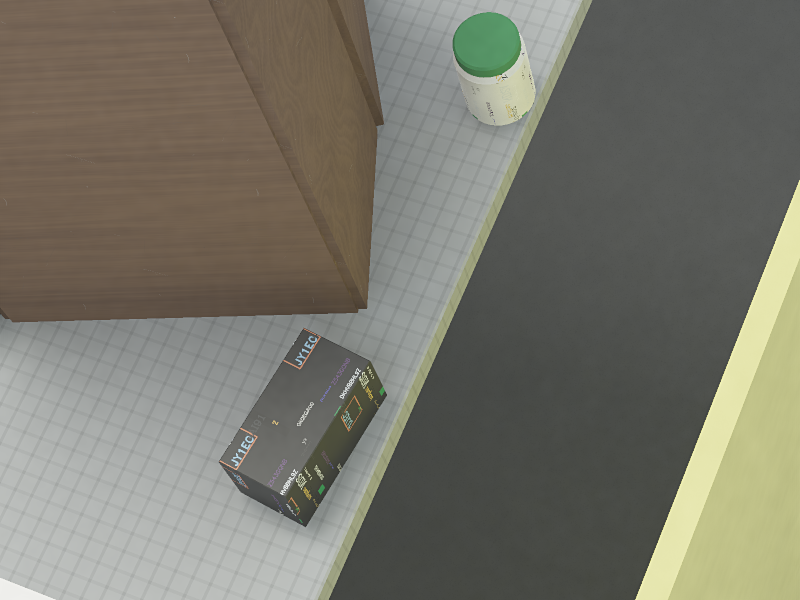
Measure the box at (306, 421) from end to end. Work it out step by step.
Real size: about 13.9 cm
Opposite edges: (258, 500), (350, 351)
Size in the image = sqrt((350 - 258)^2 + (500 - 351)^2) = 175 px
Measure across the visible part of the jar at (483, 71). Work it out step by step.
Real size: about 5.8 cm
Opposite edges: (459, 78), (527, 59)
Size in the image = sqrt((527 - 459)^2 + (78 - 59)^2) = 71 px
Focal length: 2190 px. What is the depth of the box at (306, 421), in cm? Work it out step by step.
Distance = focal length * real size / size in the image = 2190 * 13.9 / 175 = 173.9 cm
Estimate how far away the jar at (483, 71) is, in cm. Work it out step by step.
Distance = focal length * real size / size in the image = 2190 * 5.8 / 71 = 178.9 cm
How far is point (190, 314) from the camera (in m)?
1.829
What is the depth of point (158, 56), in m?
1.439
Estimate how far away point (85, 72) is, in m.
1.463
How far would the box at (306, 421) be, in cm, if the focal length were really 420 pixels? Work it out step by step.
Distance = focal length * real size / size in the image = 420 * 13.9 / 175 = 33.4 cm
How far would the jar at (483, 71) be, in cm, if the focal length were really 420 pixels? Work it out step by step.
Distance = focal length * real size / size in the image = 420 * 5.8 / 71 = 34.3 cm
